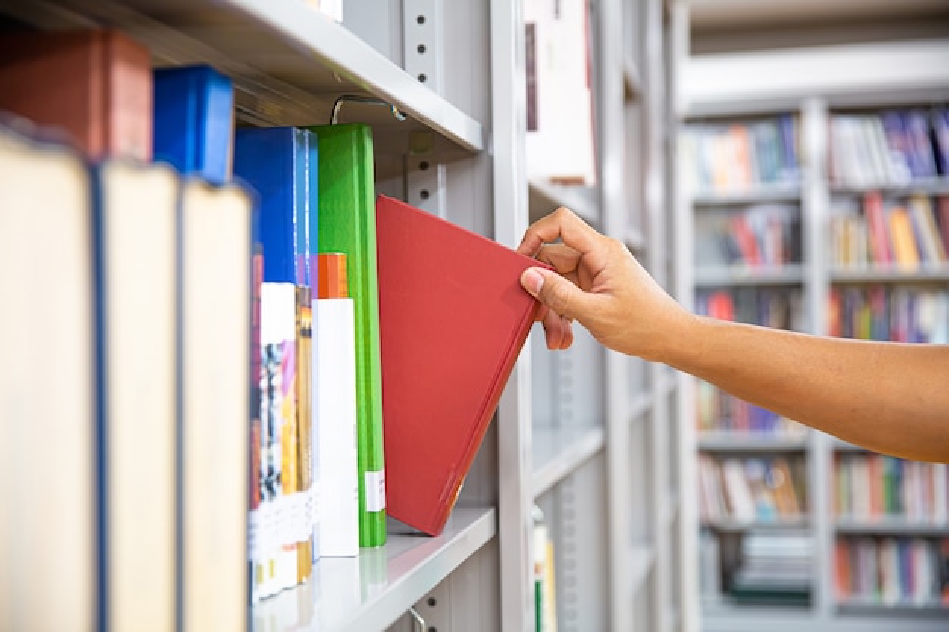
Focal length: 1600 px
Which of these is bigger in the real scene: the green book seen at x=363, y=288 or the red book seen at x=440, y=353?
the green book
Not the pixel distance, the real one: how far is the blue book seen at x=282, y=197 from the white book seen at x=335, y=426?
16.4 centimetres
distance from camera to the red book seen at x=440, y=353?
115.5 centimetres
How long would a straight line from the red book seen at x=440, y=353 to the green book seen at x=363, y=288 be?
8.9 centimetres
